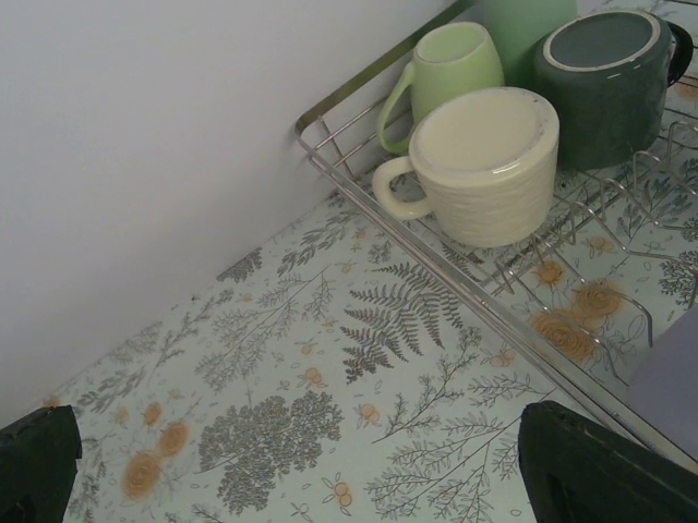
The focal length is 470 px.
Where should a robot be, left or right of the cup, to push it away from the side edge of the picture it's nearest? right
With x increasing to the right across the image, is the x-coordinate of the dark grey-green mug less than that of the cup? no
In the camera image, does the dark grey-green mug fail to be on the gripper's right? no
